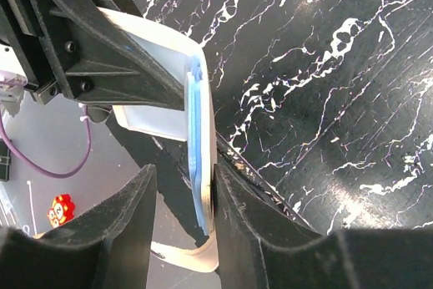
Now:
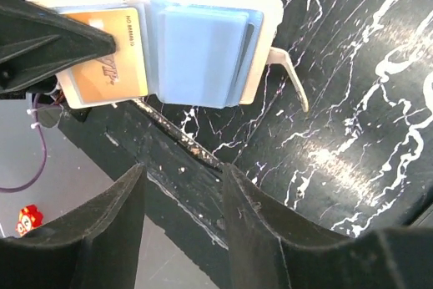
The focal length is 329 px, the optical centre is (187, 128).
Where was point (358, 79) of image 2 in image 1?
[425, 117]
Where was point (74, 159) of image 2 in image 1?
[116, 156]
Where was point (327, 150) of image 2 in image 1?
[381, 185]
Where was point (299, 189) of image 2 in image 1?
[345, 220]
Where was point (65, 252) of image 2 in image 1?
on the gripper
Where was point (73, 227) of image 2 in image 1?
on the gripper
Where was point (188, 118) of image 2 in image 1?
[238, 132]
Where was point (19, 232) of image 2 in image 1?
[50, 219]
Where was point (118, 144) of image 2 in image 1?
[162, 148]
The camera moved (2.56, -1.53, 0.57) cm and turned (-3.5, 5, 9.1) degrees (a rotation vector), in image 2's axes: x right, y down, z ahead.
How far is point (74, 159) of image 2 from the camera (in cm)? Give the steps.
Match in image 1: (116, 156)
Lens distortion: small
Corrected for the turn = (116, 156) rotated by (3.5, -5, -9.1) degrees = (90, 150)
Parallax in x = 90 - 74 = 16 px
Pixels from centre = 90 - 187 = -97 px
Depth = (focal length * move right - pixels from centre * move ahead) / parallax = (329 * 2.56 - (-97) * 0.57) / 16 = (842.24 - (-55.29)) / 16 = 897.53 / 16 = 56.1 cm
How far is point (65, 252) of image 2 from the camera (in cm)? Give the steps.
Match in image 1: it moves with the camera, so can't triangulate
Depth by eye ~ 5.2 cm
